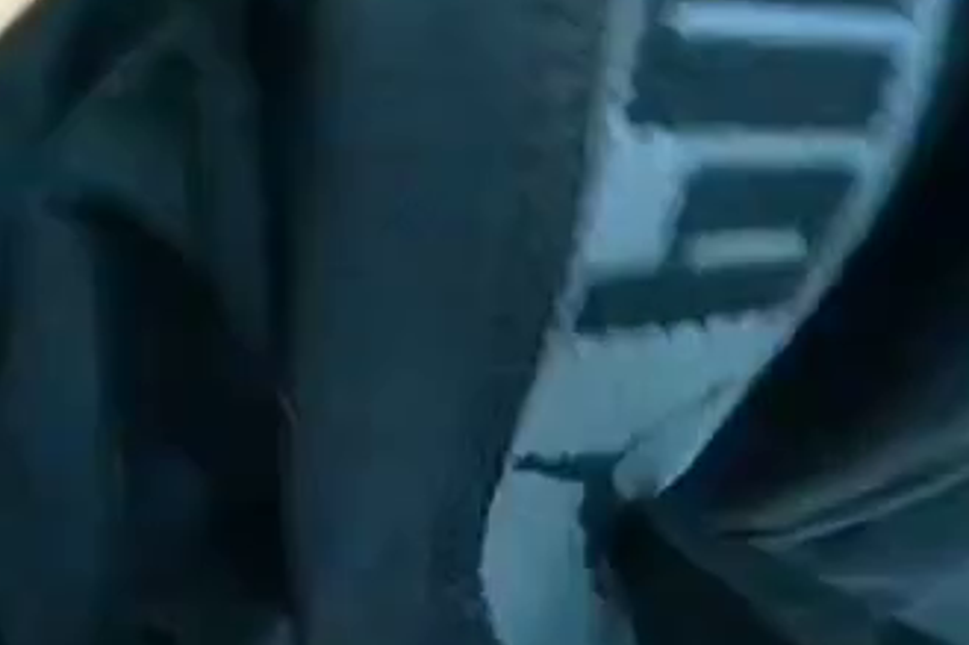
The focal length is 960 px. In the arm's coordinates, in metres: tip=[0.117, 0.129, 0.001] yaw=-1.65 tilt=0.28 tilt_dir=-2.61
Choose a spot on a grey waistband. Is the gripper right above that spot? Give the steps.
Grey waistband: at (552, 555)
Going straight down, the gripper lands at: (504, 555)
Error right in the picture ≈ 0.001 m
Error up in the picture ≈ 0.012 m
Picture right, in the arm's axes = (cos(yaw), sin(yaw)) = (cos(-1.65), sin(-1.65)) = (-0.079, -0.997)
Picture up, in the arm's axes = (-sin(yaw), cos(yaw)) = (0.997, -0.079)
Move = error right * picture right + error up * picture up = 0.001 * (-0.079, -0.997) + 0.012 * (0.997, -0.079) = (0.012, -0.002) m
Target = tip + move = (0.117, 0.129) + (0.012, -0.002) = (0.129, 0.127) m
Distance to move = sqrt(0.012^2 + (-0.002)^2) = 0.012 m
Lined up (within 0.02 m)? 0.012 < 0.02, so yes
